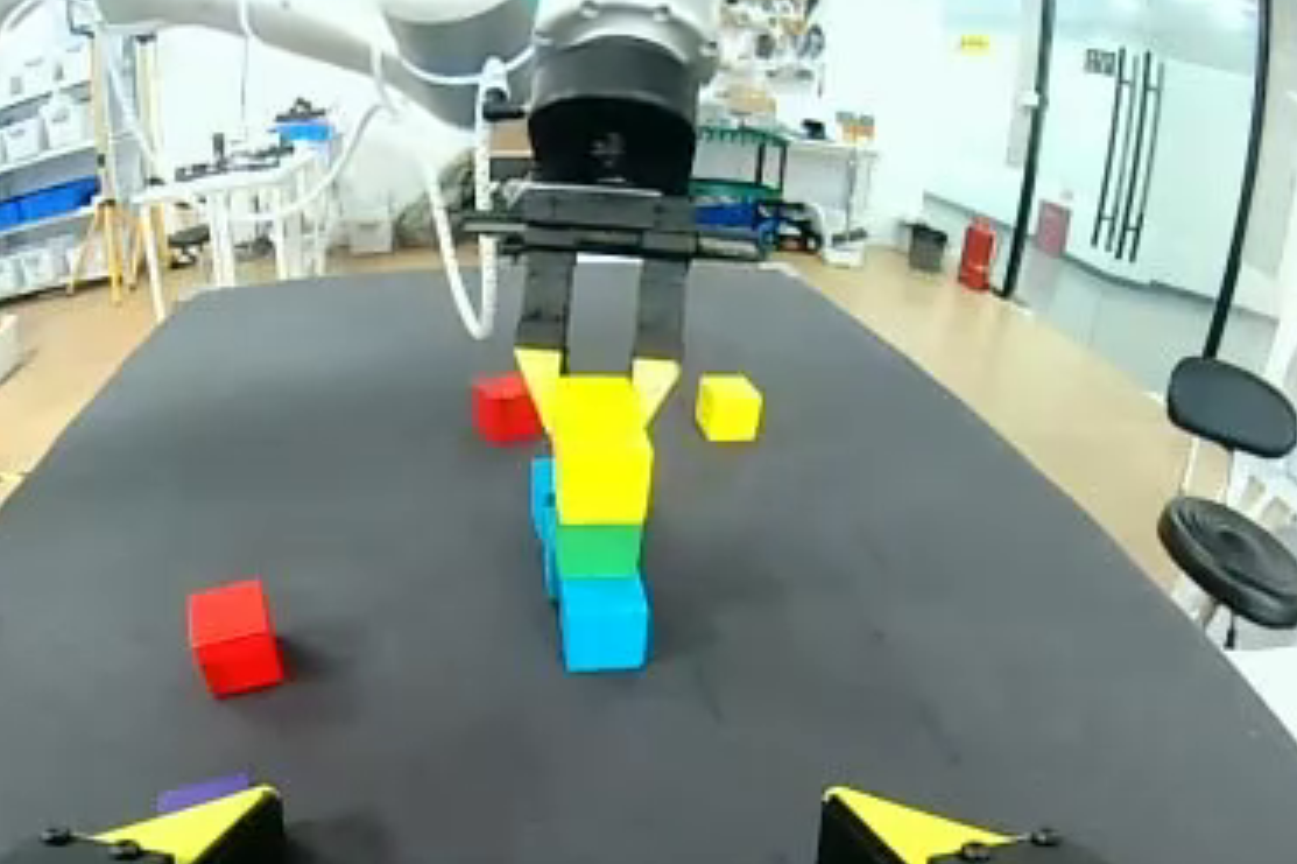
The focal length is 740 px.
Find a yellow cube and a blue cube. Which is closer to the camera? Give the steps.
Yellow cube: at (732, 407), depth ≈ 42.9 cm
Blue cube: at (606, 610), depth ≈ 27.0 cm
Depths: 27.0 < 42.9
Closer to the camera: blue cube
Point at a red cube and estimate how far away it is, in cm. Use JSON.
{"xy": [232, 638], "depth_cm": 24.6}
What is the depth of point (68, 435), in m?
0.434
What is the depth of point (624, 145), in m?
0.269
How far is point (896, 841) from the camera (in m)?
0.085
